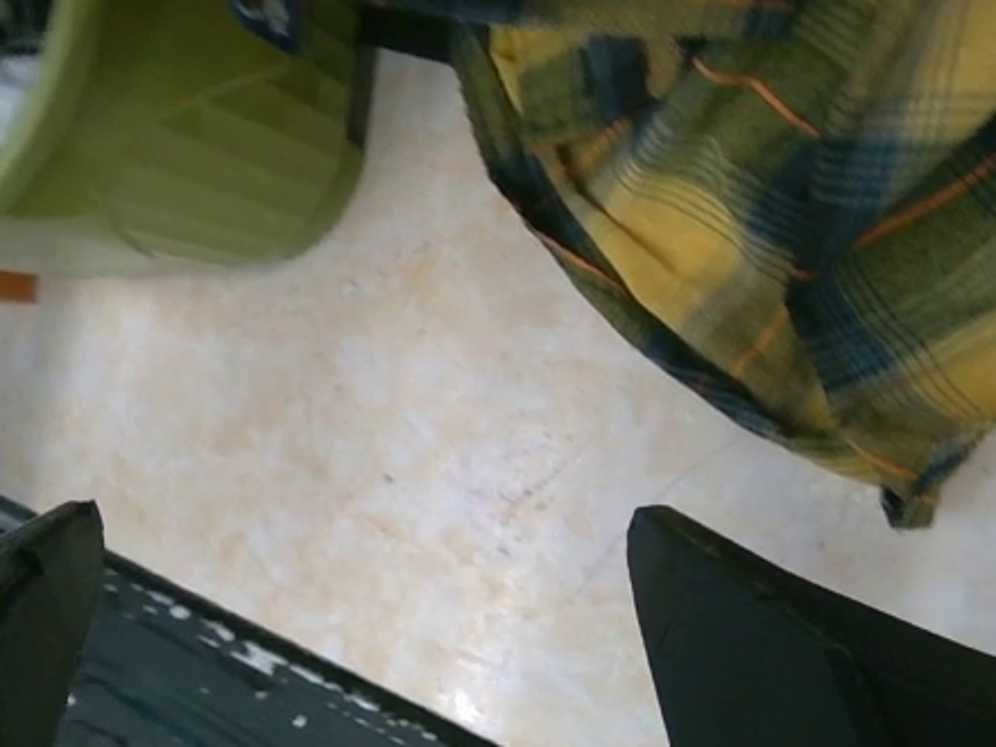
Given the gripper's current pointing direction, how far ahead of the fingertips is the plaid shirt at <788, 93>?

15.5 centimetres.

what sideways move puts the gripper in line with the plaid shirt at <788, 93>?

Right by 12.2 centimetres.

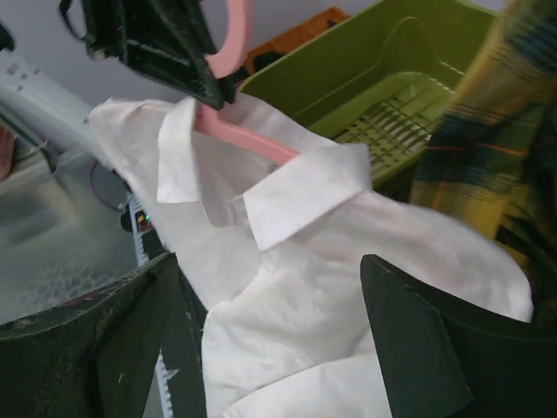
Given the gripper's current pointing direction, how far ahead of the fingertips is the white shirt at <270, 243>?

6.2 centimetres.

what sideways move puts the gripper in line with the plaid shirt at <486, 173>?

Right by 16.5 centimetres.

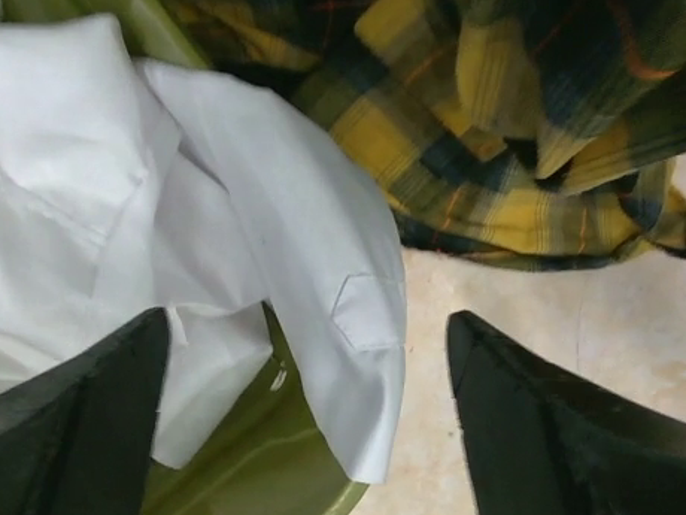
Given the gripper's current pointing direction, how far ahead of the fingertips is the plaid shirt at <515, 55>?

8.8 centimetres.

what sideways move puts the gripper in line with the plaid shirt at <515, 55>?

Right by 6.6 centimetres.

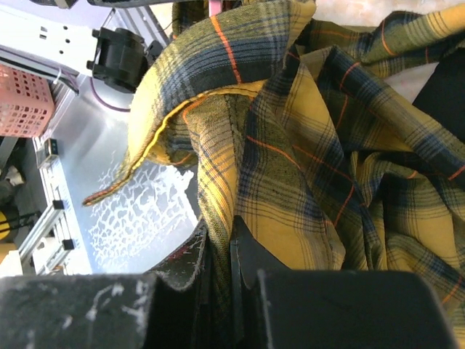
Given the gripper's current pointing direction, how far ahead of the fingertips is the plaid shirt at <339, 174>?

9.1 centimetres.

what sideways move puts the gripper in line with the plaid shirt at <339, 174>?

Right by 10.4 centimetres.

